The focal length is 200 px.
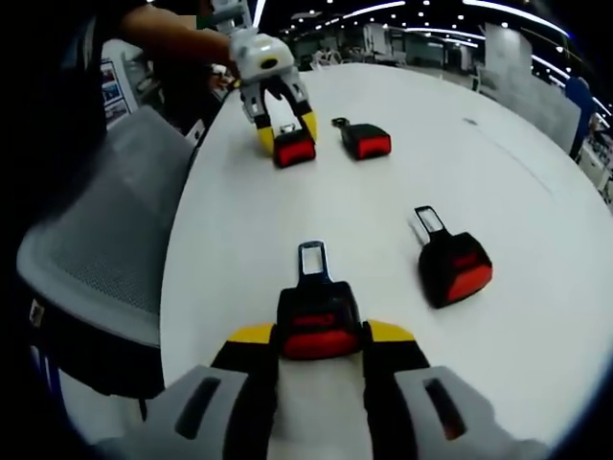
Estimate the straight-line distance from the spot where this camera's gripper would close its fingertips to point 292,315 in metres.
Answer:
0.025

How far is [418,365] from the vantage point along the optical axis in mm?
60

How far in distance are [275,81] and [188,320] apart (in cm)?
32.5

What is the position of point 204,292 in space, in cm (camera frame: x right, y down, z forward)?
(-9.7, 5.2, 15.6)

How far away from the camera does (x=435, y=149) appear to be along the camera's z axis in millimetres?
233

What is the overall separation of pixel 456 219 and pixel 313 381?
0.597ft

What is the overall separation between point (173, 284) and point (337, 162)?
0.235 meters

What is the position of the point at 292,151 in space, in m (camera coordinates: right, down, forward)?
(-0.025, -0.102, 0.235)

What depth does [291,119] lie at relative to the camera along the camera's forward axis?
1.230 feet

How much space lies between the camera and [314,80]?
2.350 feet

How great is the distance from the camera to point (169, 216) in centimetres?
25.7

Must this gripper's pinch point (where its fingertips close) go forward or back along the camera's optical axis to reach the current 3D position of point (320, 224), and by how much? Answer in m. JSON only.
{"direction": "forward", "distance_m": 0.056}

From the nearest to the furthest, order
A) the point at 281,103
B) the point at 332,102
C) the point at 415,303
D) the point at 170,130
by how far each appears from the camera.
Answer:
the point at 415,303 < the point at 170,130 < the point at 332,102 < the point at 281,103

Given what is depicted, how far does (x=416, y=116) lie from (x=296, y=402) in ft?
1.523

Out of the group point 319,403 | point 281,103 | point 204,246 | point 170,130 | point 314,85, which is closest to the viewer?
point 319,403

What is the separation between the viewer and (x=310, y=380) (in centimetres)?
10.4

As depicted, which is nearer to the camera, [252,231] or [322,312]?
[322,312]

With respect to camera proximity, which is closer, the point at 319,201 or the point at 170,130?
the point at 319,201

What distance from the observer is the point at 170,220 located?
0.256m

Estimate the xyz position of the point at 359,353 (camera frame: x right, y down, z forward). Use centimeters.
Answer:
(3.0, 7.6, 11.0)

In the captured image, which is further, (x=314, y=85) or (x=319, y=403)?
(x=314, y=85)

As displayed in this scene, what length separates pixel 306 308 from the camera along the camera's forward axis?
0.377 ft

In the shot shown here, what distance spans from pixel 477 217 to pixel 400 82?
0.711 meters

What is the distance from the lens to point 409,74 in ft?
2.412

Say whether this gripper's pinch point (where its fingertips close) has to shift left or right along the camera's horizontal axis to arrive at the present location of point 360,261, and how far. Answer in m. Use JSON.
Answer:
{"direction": "right", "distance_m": 0.033}

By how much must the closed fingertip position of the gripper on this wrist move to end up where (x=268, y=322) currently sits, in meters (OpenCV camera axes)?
(-0.036, 0.002, 0.008)

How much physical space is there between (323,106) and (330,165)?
269mm
